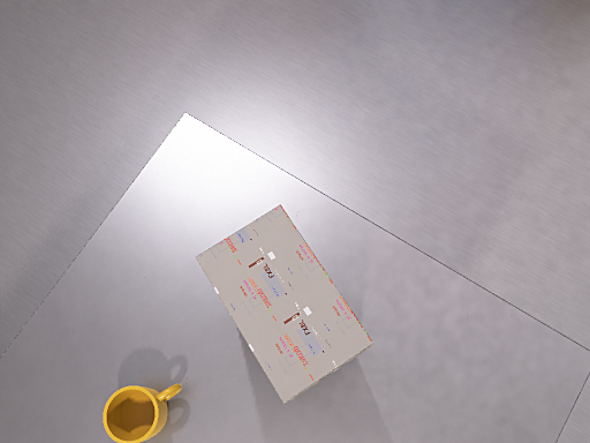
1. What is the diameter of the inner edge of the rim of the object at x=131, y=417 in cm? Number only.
6.5
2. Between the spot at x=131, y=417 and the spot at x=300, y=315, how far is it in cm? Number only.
36.7
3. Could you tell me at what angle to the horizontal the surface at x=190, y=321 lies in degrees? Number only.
0
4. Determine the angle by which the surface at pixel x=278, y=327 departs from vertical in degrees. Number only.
90
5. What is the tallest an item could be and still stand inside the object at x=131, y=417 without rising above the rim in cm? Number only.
5.5
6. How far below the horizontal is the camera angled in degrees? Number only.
73
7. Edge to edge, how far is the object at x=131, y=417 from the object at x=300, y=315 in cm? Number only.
11.9
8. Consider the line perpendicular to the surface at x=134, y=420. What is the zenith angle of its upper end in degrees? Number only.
0
